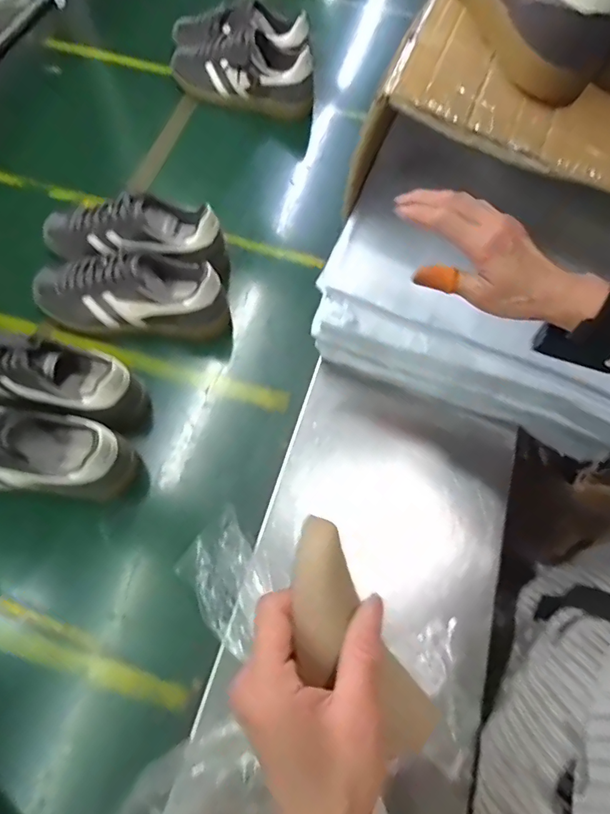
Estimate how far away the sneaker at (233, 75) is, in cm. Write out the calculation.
Edges: (172, 55), (313, 85)
Actual size parallel to the image plane ≈ 25.2 cm
Size in the image = √((313 - 172)² + (85 - 55)²) = 144 px
Focal length ≈ 470 px
Depth = focal length · actual size / size in the image = 470 · 25.2 / 144 = 82.2 cm
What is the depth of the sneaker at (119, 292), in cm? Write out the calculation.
Edges: (32, 293), (228, 300)
Actual size parallel to the image plane ≈ 26.3 cm
Size in the image = √((228 - 32)² + (300 - 293)²) = 196 px
Depth = focal length · actual size / size in the image = 470 · 26.3 / 196 = 63.1 cm
